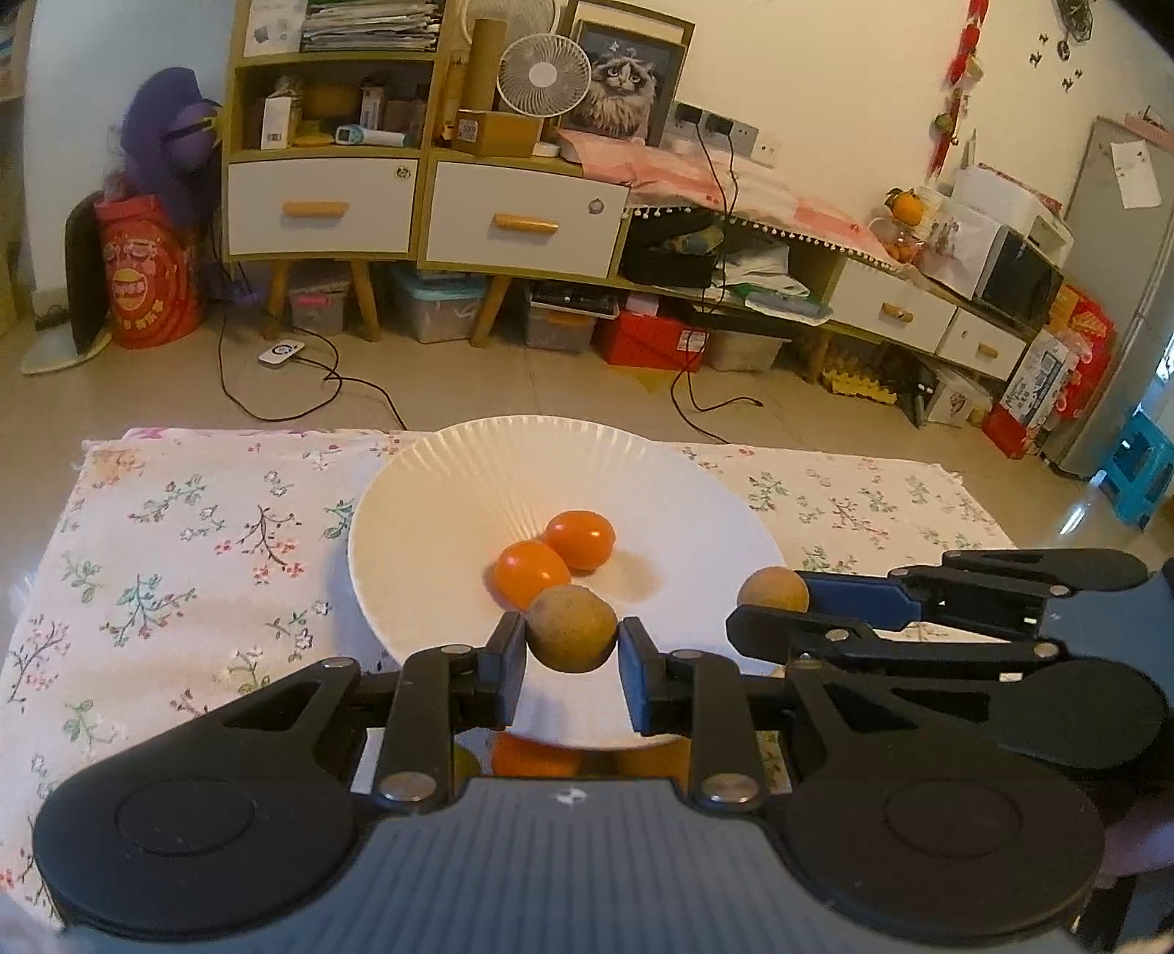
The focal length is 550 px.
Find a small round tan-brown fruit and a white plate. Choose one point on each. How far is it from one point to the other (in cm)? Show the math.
Small round tan-brown fruit: pixel (569, 621), depth: about 15.0 cm
White plate: pixel (475, 488), depth: about 28.8 cm
Difference across the image: about 6.4 cm
Depth difference = 28.8 - 15.0 = 13.8 cm
Total distance = sqrt(difference across the image^2 + depth difference^2) = sqrt(6.4^2 + 13.8^2) = 15.2 cm
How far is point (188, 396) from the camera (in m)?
0.808
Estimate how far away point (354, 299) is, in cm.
102.6
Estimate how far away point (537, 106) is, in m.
0.858
